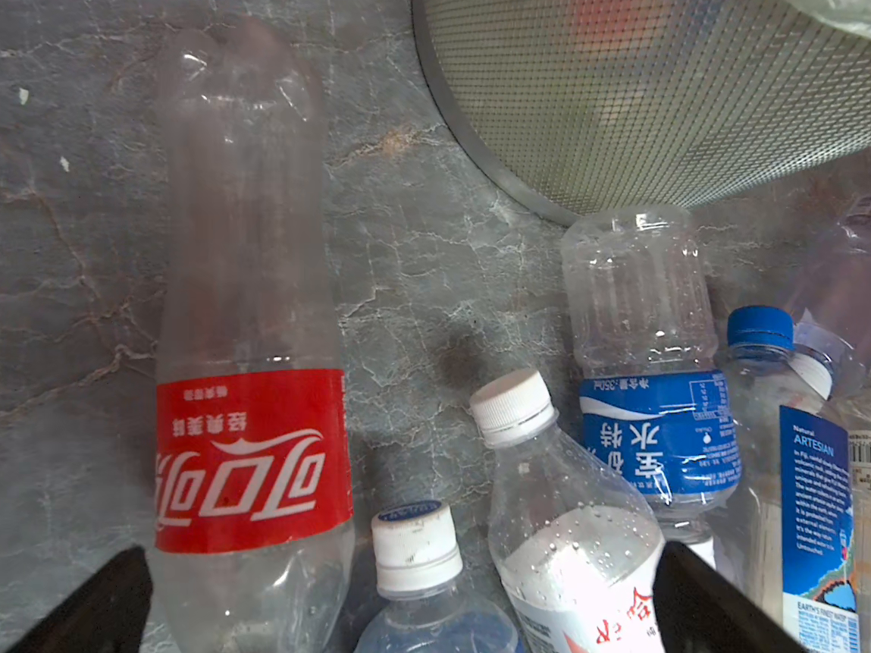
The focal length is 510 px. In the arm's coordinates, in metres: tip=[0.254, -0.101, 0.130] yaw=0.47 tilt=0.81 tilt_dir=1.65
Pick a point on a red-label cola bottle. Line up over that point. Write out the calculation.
Red-label cola bottle: at (252, 467)
Spot straight below the gripper: (315, 524)
Error right in the image ≈ -0.019 m
Error up in the image ≈ 0.015 m
Image right, in the arm's axes = (cos(yaw), sin(yaw)) = (cos(0.47), sin(0.47)) = (0.892, 0.453)
Image up, in the arm's axes = (-sin(yaw), cos(yaw)) = (-0.453, 0.892)
Move = error right × image right + error up × image up = -0.019 × (0.892, 0.453) + 0.015 × (-0.453, 0.892) = (-0.024, 0.005) m
New position = tip + move = (0.254, -0.101) + (-0.024, 0.005) = (0.230, -0.096) m
Length of the move = √((-0.024)² + 0.005²) = 0.025 m
Lined up before moving (within 0.02 m)? 0.025 ≥ 0.02, so no
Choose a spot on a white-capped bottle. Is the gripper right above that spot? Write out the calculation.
White-capped bottle: at (576, 543)
Spot straight below the gripper: (315, 524)
Error right in the image ≈ 0.099 m
Error up in the image ≈ -0.013 m
Image right, in the arm's axes = (cos(yaw), sin(yaw)) = (cos(0.47), sin(0.47)) = (0.892, 0.453)
Image up, in the arm's axes = (-sin(yaw), cos(yaw)) = (-0.453, 0.892)
Move = error right × image right + error up × image up = 0.099 × (0.892, 0.453) + (-0.013) × (-0.453, 0.892) = (0.094, 0.033) m
New position = tip + move = (0.254, -0.101) + (0.094, 0.033) = (0.348, -0.068) m
Length of the move = √(0.094² + 0.033²) = 0.100 m
Lined up (within 0.02 m)? 0.100 ≥ 0.02, so no
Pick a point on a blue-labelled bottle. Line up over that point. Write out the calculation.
Blue-labelled bottle: at (652, 391)
Spot straight below the gripper: (315, 524)
Error right in the image ≈ 0.146 m
Error up in the image ≈ 0.039 m
Image right, in the arm's axes = (cos(yaw), sin(yaw)) = (cos(0.47), sin(0.47)) = (0.892, 0.453)
Image up, in the arm's axes = (-sin(yaw), cos(yaw)) = (-0.453, 0.892)
Move = error right × image right + error up × image up = 0.146 × (0.892, 0.453) + 0.039 × (-0.453, 0.892) = (0.113, 0.101) m
New position = tip + move = (0.254, -0.101) + (0.113, 0.101) = (0.367, 0.000) m
Length of the move = √(0.113² + 0.101²) = 0.152 m
Lined up before moving (within 0.02 m)? 0.152 ≥ 0.02, so no
